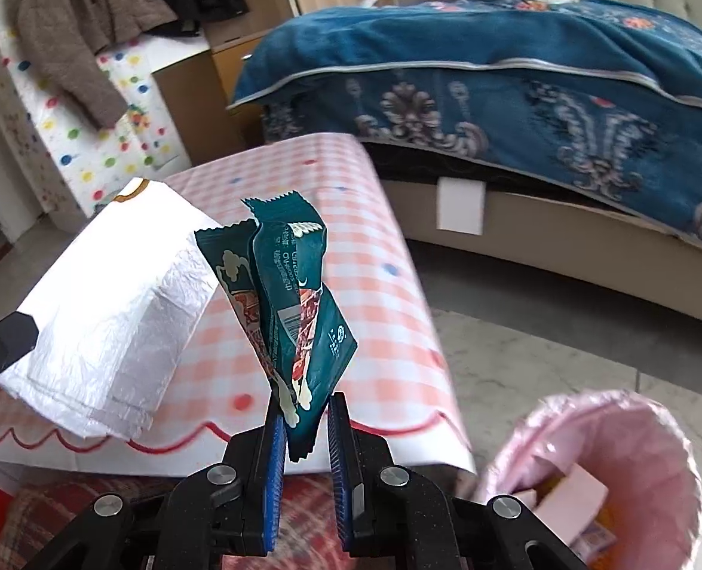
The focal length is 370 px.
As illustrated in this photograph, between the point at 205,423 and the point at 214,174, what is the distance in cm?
39.2

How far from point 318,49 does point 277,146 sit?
17.2 cm

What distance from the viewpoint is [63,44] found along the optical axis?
2.718 ft

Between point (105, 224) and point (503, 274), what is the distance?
2.749ft

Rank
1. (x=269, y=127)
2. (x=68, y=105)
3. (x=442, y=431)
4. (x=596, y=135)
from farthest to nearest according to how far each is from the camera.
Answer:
(x=68, y=105)
(x=269, y=127)
(x=596, y=135)
(x=442, y=431)

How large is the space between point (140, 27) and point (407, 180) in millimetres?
1397

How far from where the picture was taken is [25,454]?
0.598 ft

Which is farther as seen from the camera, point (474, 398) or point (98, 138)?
point (98, 138)

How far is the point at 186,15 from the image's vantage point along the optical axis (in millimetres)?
1233

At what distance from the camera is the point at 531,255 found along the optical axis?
0.63 metres

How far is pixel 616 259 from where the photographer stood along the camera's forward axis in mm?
527

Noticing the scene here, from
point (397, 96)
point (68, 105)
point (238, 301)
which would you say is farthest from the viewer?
point (68, 105)

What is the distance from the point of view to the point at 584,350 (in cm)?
63.8

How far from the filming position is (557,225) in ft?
1.83

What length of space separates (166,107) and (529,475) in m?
1.89

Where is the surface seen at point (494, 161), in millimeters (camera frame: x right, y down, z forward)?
(228, -195, 525)

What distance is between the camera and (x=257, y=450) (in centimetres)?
8.0

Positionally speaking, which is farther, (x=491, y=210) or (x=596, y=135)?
(x=491, y=210)

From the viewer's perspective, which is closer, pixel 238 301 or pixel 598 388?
pixel 238 301

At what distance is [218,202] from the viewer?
40.5 cm

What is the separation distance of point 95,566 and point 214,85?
159.1cm

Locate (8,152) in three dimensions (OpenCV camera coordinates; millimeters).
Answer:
(-2580, -1134, 1784)

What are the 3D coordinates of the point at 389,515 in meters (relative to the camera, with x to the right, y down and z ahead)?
(0.009, 0.048, 0.066)
